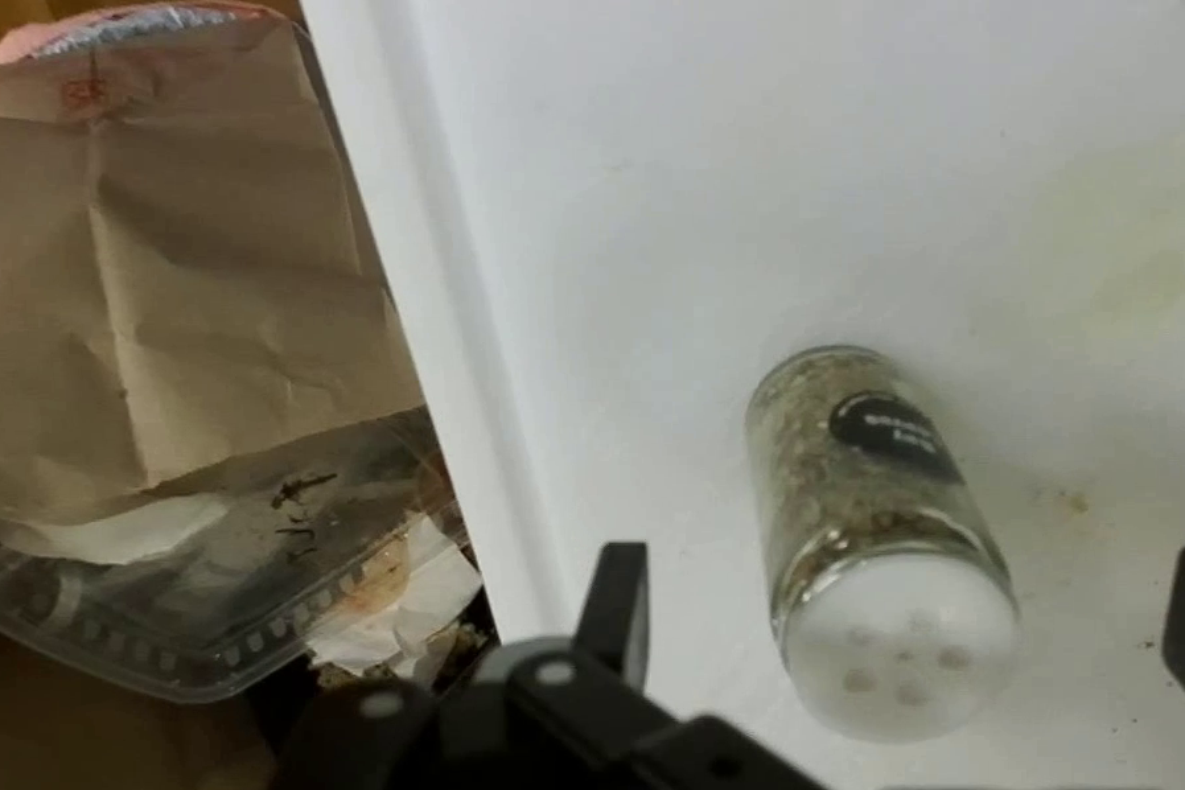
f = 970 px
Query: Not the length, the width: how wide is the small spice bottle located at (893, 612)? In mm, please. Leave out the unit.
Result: 39
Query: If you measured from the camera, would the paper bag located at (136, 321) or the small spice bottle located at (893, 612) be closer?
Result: small spice bottle
